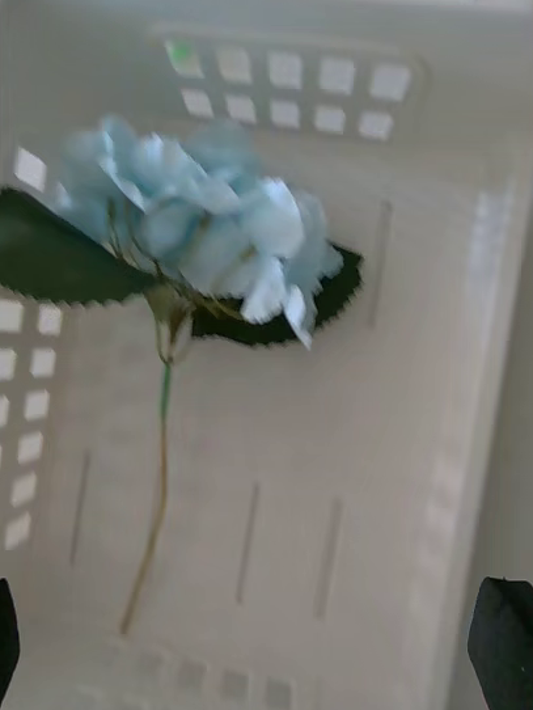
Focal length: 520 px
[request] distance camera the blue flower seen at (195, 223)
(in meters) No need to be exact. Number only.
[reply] 0.23
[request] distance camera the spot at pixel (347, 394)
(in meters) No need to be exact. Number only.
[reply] 0.31
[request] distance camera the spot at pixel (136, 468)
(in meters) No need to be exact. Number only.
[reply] 0.32
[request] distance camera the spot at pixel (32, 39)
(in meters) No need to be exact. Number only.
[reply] 0.23
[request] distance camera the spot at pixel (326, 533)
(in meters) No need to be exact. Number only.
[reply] 0.31
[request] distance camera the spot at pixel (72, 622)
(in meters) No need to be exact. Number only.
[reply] 0.31
